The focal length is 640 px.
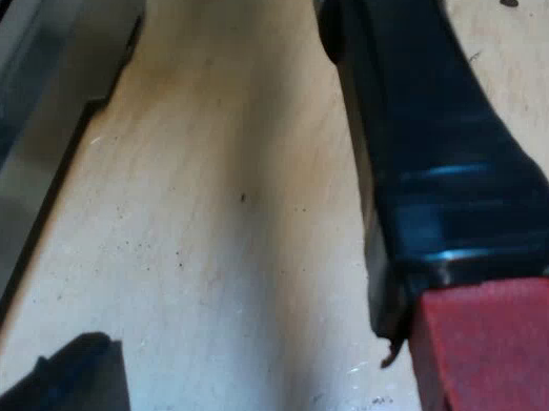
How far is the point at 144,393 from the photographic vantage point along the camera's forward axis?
0.246 metres

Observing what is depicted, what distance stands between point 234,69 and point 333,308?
0.141 metres

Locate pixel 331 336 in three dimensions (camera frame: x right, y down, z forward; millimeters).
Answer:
(23, 53, 255)

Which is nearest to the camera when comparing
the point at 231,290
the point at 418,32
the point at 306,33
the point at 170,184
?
the point at 418,32

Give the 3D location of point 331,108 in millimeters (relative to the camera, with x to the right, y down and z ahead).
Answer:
(28, -48, 318)

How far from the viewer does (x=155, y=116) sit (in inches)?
12.54

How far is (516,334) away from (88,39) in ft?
0.842

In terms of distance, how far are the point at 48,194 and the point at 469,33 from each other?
0.228m

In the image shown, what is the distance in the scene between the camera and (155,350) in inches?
10.04

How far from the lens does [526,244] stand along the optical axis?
81mm

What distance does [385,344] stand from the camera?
0.829 feet

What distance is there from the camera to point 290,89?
1.067 ft

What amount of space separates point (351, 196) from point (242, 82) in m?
0.086

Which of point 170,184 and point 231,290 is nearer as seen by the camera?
point 231,290

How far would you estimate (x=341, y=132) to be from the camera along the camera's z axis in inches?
12.21

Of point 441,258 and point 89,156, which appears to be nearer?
point 441,258

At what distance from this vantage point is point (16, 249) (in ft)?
0.822

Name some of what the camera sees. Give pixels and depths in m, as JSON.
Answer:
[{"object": "espresso machine", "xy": [19, 84], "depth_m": 0.258}]
